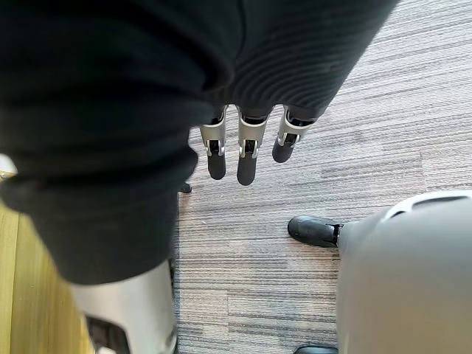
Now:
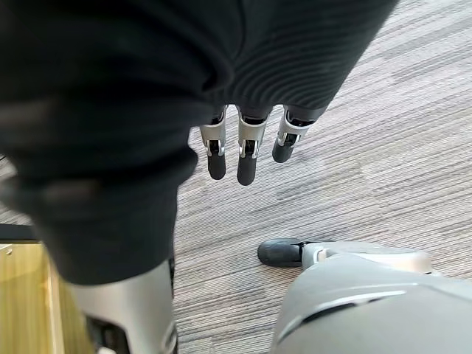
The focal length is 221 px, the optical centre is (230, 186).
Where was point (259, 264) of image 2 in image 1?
[287, 236]
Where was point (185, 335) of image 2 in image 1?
[202, 284]
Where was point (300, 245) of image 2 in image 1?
[336, 226]
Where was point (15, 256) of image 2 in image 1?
hidden
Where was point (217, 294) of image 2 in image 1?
[240, 255]
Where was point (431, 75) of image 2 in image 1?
out of view
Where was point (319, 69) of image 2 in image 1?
on the gripper
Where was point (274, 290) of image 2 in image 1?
[297, 264]
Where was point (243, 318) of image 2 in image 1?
[260, 281]
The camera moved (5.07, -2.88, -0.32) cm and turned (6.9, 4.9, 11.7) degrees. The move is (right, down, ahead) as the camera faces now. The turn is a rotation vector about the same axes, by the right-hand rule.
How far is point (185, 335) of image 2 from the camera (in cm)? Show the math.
Match in image 1: (202, 284)
Lens distortion: small
Corrected for the turn = (202, 284) rotated by (-6.9, -4.9, -11.7) degrees = (205, 325)
Disparity in x = 205 - 185 = 20 px
Pixels from centre = 205 - 230 = -25 px
Depth = (focal length · move right - pixels from centre · move ahead) / disparity = (221 · 5.07 - (-25) · (-0.32)) / 20 = (1120.47 - 8) / 20 = 1112.47 / 20 = 55.6 cm
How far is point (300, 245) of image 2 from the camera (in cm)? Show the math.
Match in image 1: (336, 226)
Lens distortion: small
Corrected for the turn = (336, 226) rotated by (-6.9, -4.9, -11.7) degrees = (324, 232)
Disparity in x = 324 - 300 = 24 px
Pixels from centre = 324 - 230 = 94 px
Depth = (focal length · move right - pixels from centre · move ahead) / disparity = (221 · 5.07 - 94 · (-0.32)) / 24 = (1120.47 - (-30.08)) / 24 = 1150.55 / 24 = 47.9 cm
